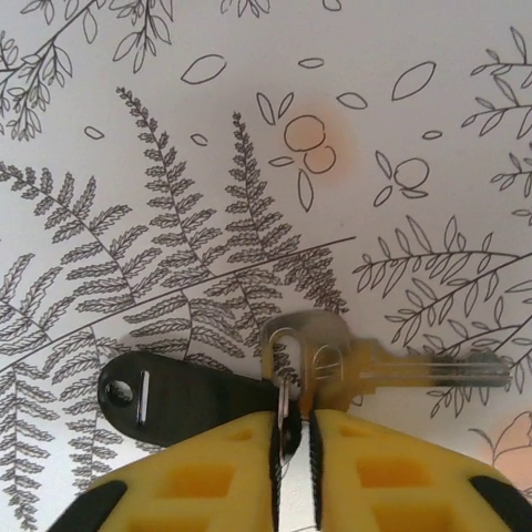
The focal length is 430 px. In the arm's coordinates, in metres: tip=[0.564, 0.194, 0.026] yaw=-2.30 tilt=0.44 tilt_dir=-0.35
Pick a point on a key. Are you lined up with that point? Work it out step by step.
Key: pixel (345, 366)
Going straight down, the gripper lands at: (298, 422)
Error right in the picture ≈ 0.011 m
Error up in the picture ≈ 0.014 m
Picture right, in the arm's axes = (cos(yaw), sin(yaw)) = (cos(-2.30), sin(-2.30)) = (-0.666, -0.746)
Picture up, in the arm's axes = (-sin(yaw), cos(yaw)) = (0.746, -0.666)
Move = error right · picture right + error up · picture up = 0.011 · (-0.666, -0.746) + 0.014 · (0.746, -0.666) = (0.003, -0.018) m
Goal = tip + move = (0.564, 0.194) + (0.003, -0.018) = (0.567, 0.176) m
Distance to move = √(0.003² + (-0.018)²) = 0.018 m
Lined up (within 0.02 m)? 0.018 < 0.02, so yes
